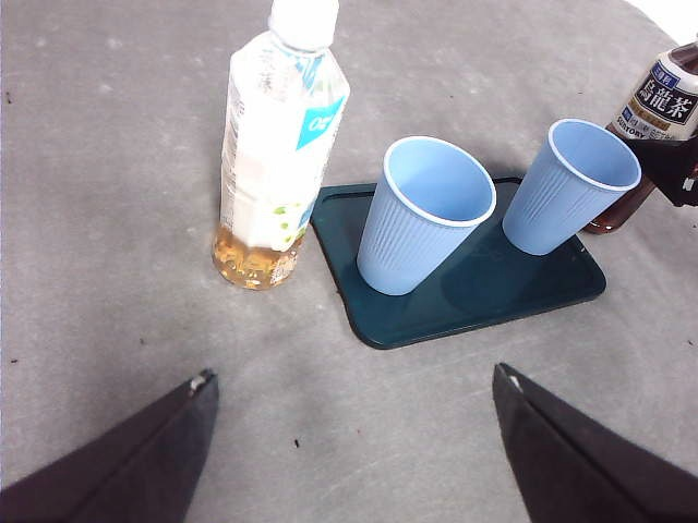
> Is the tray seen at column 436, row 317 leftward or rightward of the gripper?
From what I can see, right.
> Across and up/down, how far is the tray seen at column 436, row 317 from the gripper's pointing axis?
The gripper should go 2.5 inches right and 4.4 inches down.
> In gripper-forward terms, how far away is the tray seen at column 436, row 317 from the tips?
Roughly 10.1 inches ahead of the tips.
